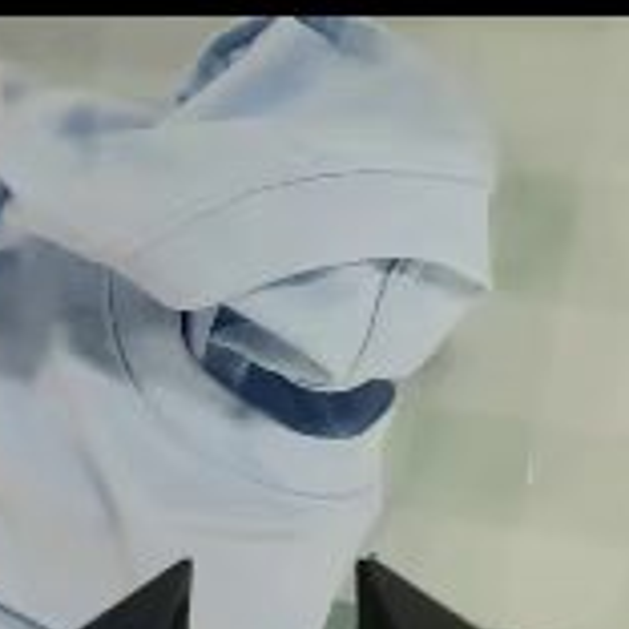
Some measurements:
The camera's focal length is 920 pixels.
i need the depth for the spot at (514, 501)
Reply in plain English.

I'd say 322 millimetres.

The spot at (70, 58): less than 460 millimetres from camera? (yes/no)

yes

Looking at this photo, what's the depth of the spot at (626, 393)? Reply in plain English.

It's about 310 millimetres away.

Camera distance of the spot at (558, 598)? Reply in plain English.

It's 325 millimetres away.

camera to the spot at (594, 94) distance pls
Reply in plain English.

Close to 296 millimetres.

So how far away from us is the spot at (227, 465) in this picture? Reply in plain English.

336 millimetres from the camera.

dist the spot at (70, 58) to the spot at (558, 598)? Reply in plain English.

253 millimetres or so.

